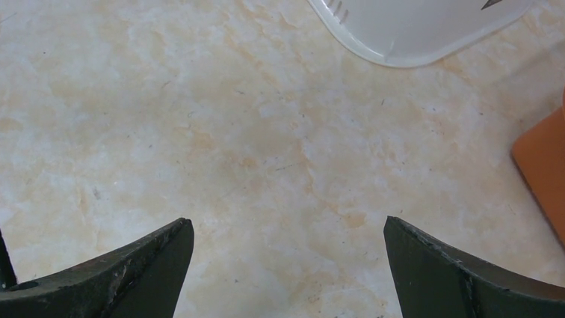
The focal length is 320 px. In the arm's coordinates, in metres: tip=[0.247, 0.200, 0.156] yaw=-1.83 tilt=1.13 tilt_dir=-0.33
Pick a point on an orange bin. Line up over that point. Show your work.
Orange bin: at (563, 160)
Going straight down, the gripper lands at: (266, 245)
Gap right in the image ≈ 0.242 m
Gap up in the image ≈ 0.067 m
Image right, in the arm's axes = (cos(yaw), sin(yaw)) = (cos(-1.83), sin(-1.83)) = (-0.256, -0.967)
Image up, in the arm's axes = (-sin(yaw), cos(yaw)) = (0.967, -0.256)
Move = gap right × image right + gap up × image up = 0.242 × (-0.256, -0.967) + 0.067 × (0.967, -0.256) = (0.003, -0.251) m
Target = tip + move = (0.247, 0.200) + (0.003, -0.251) = (0.250, -0.051) m
Distance to move = √(0.003² + (-0.251)²) = 0.251 m
Already lined up (within 0.02 m)? 0.251 ≥ 0.02, so no
